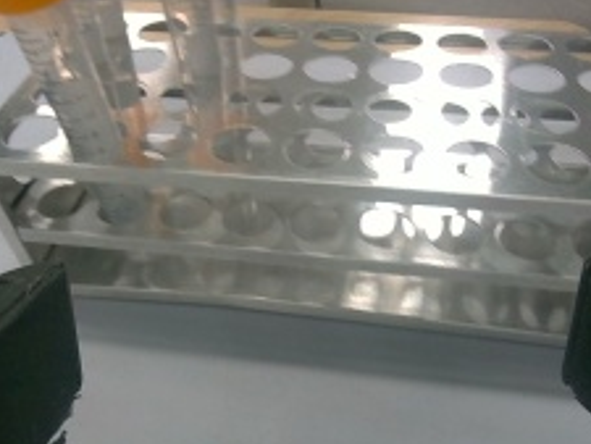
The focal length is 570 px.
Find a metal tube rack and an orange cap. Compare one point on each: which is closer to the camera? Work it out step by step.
Metal tube rack: pixel (437, 158), depth ≈ 16.8 cm
Orange cap: pixel (11, 1), depth ≈ 13.7 cm
Depths: 13.7 < 16.8
Answer: orange cap
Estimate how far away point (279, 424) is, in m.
0.196
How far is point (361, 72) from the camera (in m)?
0.199
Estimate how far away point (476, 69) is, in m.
0.199
